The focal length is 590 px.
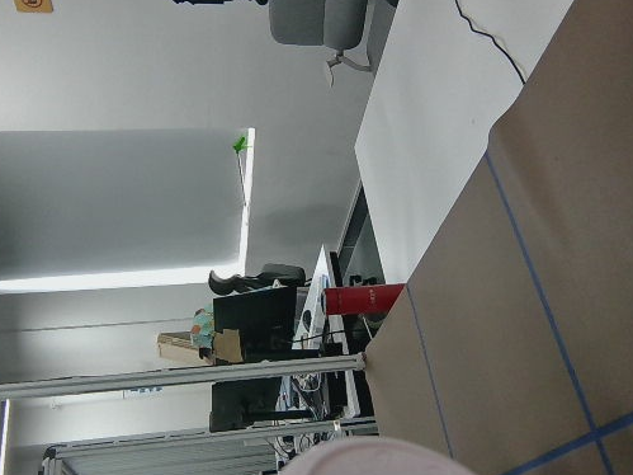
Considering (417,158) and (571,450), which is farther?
(417,158)

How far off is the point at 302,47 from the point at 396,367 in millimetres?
2146

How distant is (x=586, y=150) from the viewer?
0.629 meters

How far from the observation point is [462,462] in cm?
96.2

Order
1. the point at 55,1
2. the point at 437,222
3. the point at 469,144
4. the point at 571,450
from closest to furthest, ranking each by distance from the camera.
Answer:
the point at 571,450 < the point at 469,144 < the point at 437,222 < the point at 55,1

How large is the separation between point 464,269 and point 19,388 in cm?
103.8

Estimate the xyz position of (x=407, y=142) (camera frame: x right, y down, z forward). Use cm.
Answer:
(21.9, -22.7, 141.5)

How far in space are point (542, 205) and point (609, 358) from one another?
7.72 inches

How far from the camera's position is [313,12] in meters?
2.571

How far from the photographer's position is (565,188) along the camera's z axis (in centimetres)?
66.9

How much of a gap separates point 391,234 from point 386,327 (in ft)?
1.072

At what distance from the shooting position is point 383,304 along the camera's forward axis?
4.493ft

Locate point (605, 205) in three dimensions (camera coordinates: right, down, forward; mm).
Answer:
(296, -33, 605)

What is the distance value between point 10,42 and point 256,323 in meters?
1.764

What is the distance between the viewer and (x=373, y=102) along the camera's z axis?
5.381 feet

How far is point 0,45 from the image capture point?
2.700 m

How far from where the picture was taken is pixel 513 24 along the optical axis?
94.6 centimetres

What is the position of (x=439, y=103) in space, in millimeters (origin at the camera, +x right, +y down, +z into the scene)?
(256, -279, 1230)

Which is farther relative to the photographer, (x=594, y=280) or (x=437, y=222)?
(x=437, y=222)

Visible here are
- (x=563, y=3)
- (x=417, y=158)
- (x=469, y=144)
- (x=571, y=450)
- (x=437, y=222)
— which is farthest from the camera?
(x=417, y=158)

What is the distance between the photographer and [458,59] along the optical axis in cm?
113.7

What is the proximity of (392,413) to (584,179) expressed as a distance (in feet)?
2.660

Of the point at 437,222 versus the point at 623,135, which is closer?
the point at 623,135
